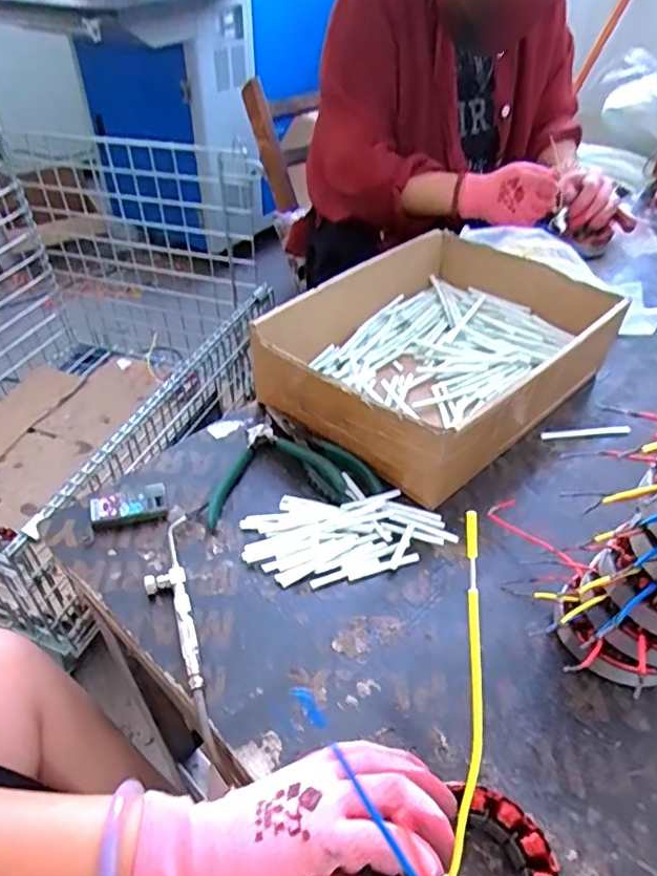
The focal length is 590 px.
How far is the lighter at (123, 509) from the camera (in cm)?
53.6
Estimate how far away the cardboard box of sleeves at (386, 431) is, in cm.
62.1
